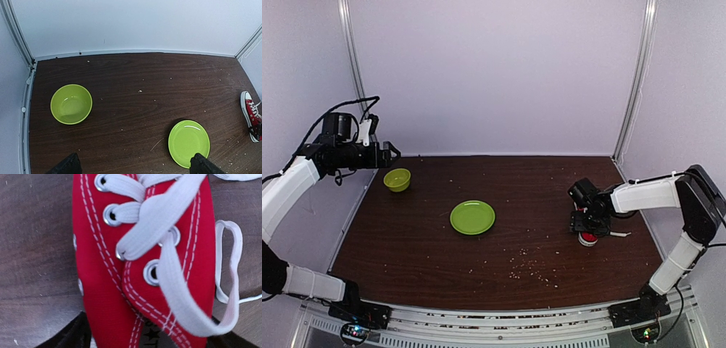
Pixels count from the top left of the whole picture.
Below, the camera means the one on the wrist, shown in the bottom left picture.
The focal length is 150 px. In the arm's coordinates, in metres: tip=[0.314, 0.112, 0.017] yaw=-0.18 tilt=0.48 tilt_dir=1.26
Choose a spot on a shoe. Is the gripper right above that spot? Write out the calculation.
Shoe: pixel (131, 270)
Going straight down, the gripper lands at: (143, 316)
Error right in the image: about -0.007 m
Error up in the image: about 0.042 m
Image right, in the arm's axes = (cos(yaw), sin(yaw)) = (cos(-0.18), sin(-0.18)) = (0.984, -0.179)
Image up, in the arm's axes = (-sin(yaw), cos(yaw)) = (0.179, 0.984)
Move = error right * image right + error up * image up = -0.007 * (0.984, -0.179) + 0.042 * (0.179, 0.984) = (0.001, 0.043) m
New position = tip + move = (0.314, 0.112) + (0.001, 0.043) = (0.315, 0.155) m
Length of the move = sqrt(0.001^2 + 0.043^2) = 0.043 m
Lined up (within 0.02 m)? 0.043 >= 0.02, so no
